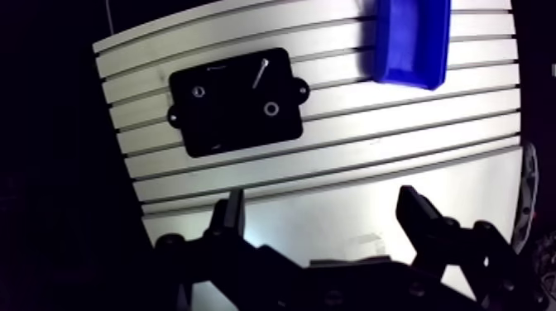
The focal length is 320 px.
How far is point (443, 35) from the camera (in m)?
0.399
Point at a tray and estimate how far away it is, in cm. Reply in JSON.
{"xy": [231, 132], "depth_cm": 52.5}
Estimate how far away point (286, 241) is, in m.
0.586
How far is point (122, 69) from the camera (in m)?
0.510
